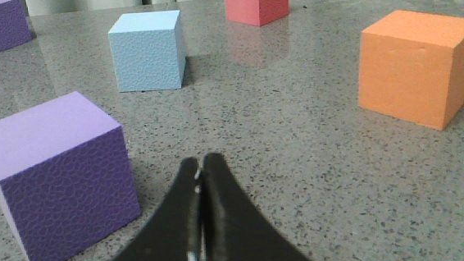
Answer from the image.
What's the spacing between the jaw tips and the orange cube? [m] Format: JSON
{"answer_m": 0.212}
